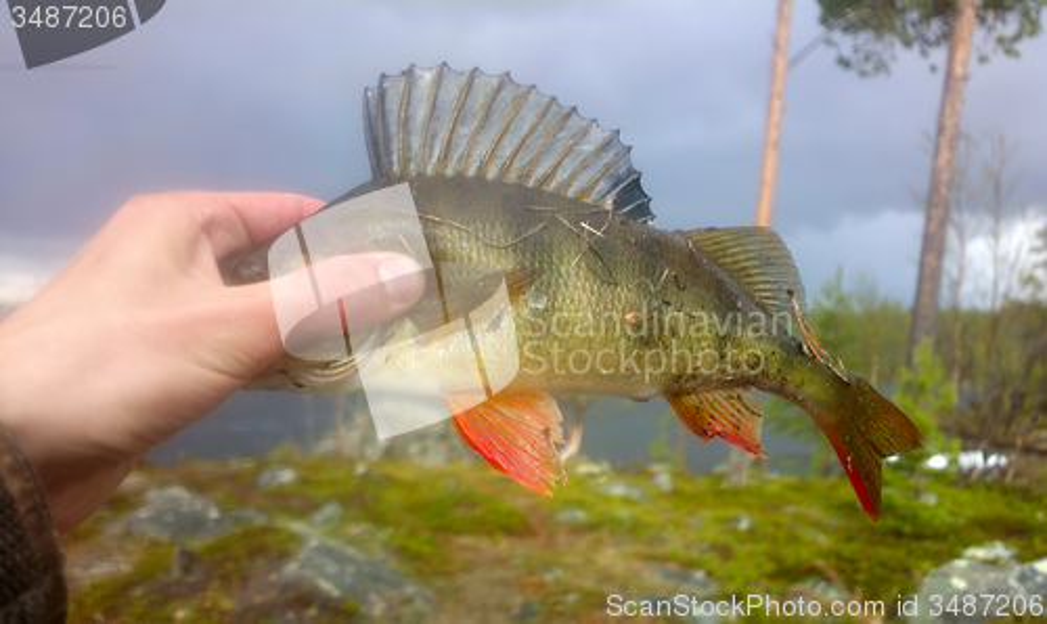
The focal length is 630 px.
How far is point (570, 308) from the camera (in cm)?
38.8
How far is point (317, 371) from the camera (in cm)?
37.7
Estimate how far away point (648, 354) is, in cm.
39.7
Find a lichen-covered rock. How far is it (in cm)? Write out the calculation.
Position in the image: (176, 516)
Edge pixels: (124, 518), (231, 522)
Size in pixels = √((231 - 124)² + (522 - 518)²) = 107 px
Physical size ≈ 28.0 cm
Distance from the camera = focal length · physical size / size in pixels = 630 · 28.0 / 107 = 164.9 cm
